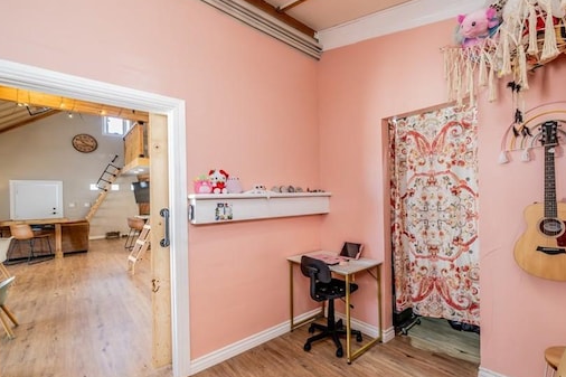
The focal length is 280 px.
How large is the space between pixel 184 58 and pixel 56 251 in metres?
7.14

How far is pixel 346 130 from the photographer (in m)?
2.98

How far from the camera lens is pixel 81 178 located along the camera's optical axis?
10.4 meters

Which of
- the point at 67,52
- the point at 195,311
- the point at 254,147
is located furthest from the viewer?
the point at 254,147

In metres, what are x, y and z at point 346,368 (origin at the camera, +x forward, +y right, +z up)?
(2.20, 0.52, -1.45)

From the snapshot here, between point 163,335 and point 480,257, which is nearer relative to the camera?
point 480,257

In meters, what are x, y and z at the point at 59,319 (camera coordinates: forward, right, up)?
(3.57, -2.55, -1.53)

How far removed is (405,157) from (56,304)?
15.6 ft

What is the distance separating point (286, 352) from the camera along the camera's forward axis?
250 cm

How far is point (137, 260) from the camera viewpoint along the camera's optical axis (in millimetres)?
5592

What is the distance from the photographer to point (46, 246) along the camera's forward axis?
744cm

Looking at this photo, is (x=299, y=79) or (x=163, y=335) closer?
(x=163, y=335)

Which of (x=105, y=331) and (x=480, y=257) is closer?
(x=480, y=257)

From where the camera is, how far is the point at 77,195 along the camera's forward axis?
1027cm

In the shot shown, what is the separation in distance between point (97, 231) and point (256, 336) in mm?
9792

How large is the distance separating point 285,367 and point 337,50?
10.2ft

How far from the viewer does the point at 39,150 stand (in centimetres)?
966

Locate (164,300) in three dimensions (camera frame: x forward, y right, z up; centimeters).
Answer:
(247, -96, -94)

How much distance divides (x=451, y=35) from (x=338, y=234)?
2.09 meters

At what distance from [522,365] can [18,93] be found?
575cm

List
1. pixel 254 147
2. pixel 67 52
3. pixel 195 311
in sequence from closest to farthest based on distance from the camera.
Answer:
pixel 67 52
pixel 195 311
pixel 254 147

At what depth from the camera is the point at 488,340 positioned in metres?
1.91

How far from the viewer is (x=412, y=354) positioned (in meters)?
2.33
